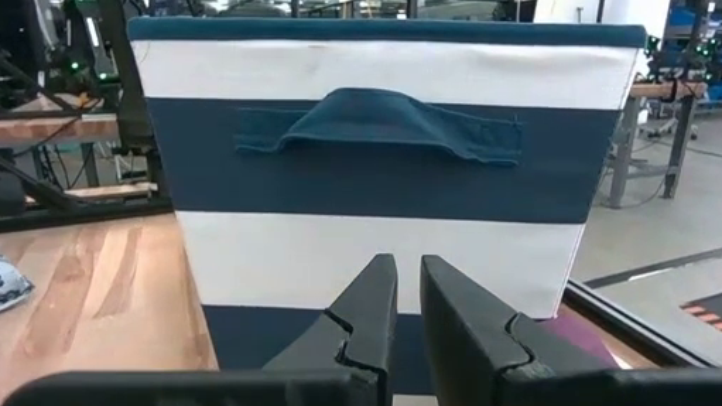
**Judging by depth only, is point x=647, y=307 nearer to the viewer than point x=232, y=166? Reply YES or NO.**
NO

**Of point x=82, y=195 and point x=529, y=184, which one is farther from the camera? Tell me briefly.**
point x=82, y=195

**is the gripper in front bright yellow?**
no, it's black

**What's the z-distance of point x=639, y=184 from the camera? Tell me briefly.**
The depth is 375.4 centimeters.

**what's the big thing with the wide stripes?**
a fabric storage bin

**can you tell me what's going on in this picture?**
a black robot gripper is facing a striped fabric bin on a wooden table, with workbenches and equipment in the background.

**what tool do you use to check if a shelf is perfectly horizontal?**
a spirit level

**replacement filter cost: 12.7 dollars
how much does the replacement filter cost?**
12.7 dollars

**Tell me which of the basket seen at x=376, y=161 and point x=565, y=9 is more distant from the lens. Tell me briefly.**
It would be point x=565, y=9.

